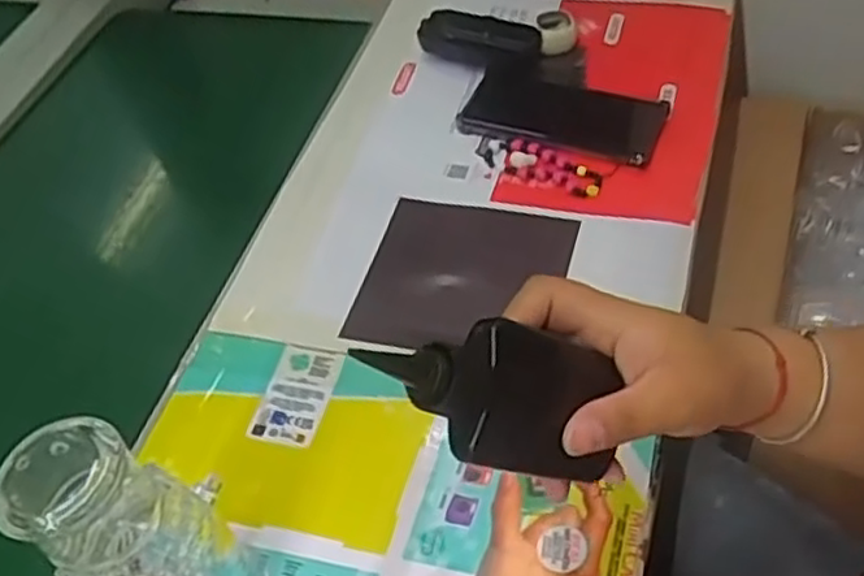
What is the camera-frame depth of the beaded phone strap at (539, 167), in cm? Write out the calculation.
Opposite edges: (476, 147), (602, 183)
True size across the view ≈ 10.6 cm
Size in the image = sqrt((602 - 476)^2 + (183 - 147)^2) = 131 px
Focal length ≈ 830 px
Depth = focal length * true size / size in the image = 830 * 10.6 / 131 = 67.2 cm
